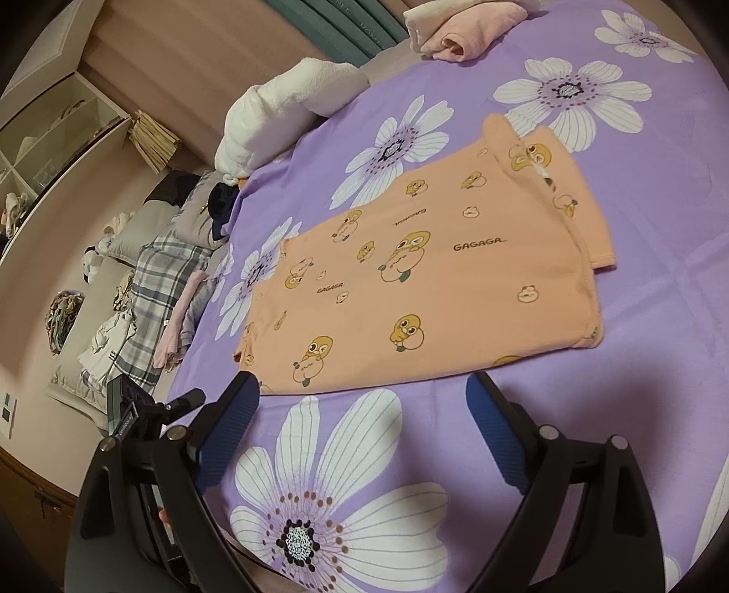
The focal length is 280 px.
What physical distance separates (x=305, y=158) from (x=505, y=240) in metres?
0.580

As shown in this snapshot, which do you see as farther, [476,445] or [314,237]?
[314,237]

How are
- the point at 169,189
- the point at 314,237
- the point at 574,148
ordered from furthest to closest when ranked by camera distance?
the point at 169,189, the point at 314,237, the point at 574,148

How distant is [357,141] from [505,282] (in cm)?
48.6

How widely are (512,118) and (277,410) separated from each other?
0.412m

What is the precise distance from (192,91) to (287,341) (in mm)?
1698

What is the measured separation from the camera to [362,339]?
0.201 metres

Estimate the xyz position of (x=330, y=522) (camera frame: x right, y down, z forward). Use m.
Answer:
(-0.025, 0.155, 0.147)

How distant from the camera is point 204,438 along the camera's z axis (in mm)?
68

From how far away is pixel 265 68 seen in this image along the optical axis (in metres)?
0.987

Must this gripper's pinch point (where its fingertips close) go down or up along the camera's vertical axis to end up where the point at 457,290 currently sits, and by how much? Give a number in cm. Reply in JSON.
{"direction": "up", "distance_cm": 4.1}

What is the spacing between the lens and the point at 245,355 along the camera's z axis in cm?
32.1

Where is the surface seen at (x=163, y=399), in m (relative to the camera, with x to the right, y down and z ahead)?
(-0.556, 0.279, 0.583)

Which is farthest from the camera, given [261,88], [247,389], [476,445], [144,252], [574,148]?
[144,252]

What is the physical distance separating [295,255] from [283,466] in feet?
0.904

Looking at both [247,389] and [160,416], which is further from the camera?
[160,416]

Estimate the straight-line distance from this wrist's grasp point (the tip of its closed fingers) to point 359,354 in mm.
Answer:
68

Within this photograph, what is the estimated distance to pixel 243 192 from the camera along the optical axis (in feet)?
2.252

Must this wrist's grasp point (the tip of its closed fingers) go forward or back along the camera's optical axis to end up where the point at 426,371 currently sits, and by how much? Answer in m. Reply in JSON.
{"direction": "forward", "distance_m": 0.031}

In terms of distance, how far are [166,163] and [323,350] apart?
73.39 inches

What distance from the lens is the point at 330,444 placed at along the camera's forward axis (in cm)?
18.8

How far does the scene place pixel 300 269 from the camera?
1.142ft

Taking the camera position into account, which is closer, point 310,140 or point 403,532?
point 403,532

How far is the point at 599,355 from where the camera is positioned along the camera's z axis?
10.4 cm

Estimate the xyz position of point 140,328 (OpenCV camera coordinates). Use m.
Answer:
(-0.793, 0.108, 0.745)

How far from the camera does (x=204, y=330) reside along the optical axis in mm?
572

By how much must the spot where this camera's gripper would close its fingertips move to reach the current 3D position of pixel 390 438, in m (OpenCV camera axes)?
(0.015, 0.053, 0.032)
